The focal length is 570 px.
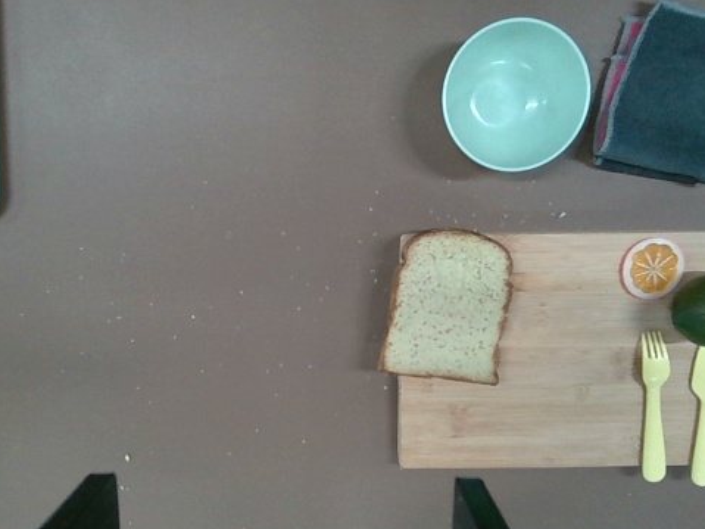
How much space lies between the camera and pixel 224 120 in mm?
522

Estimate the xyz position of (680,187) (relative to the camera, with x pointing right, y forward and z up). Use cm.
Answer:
(30.3, 53.8, 7.0)

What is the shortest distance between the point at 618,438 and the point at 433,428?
186 millimetres

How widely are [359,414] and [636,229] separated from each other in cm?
32.1

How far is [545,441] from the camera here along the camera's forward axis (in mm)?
572

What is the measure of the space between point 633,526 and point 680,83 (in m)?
0.45

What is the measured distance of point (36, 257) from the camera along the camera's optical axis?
0.54 meters

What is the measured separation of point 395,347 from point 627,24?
13.73 inches

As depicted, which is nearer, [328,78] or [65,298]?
[328,78]

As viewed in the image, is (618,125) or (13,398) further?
(13,398)

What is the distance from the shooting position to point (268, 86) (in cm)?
51.7

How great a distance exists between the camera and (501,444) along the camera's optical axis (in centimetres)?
57.2

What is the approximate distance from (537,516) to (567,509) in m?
0.03

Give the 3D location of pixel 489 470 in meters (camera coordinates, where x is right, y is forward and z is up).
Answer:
(0.142, 0.588, -0.214)

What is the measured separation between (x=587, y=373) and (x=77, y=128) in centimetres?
53.8

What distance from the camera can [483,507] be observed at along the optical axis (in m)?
0.13

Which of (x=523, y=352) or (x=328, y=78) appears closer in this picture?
(x=328, y=78)

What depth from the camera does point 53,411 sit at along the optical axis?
573mm

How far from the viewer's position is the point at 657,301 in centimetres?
54.4

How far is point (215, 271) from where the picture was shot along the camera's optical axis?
0.55 m

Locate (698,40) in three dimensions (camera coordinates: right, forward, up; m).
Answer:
(0.296, 0.503, 0.192)
